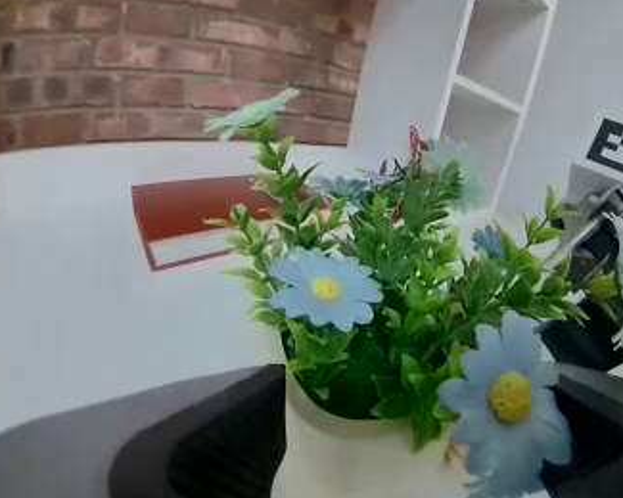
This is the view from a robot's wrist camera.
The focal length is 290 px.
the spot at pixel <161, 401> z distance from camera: 7.4 centimetres
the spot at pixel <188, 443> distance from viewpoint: 6.3 centimetres
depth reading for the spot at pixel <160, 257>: 30.5 centimetres
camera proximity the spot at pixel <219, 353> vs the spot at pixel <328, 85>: the spot at pixel <219, 353>
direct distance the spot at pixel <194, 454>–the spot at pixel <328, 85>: 67.3 centimetres
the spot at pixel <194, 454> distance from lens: 6.5 centimetres
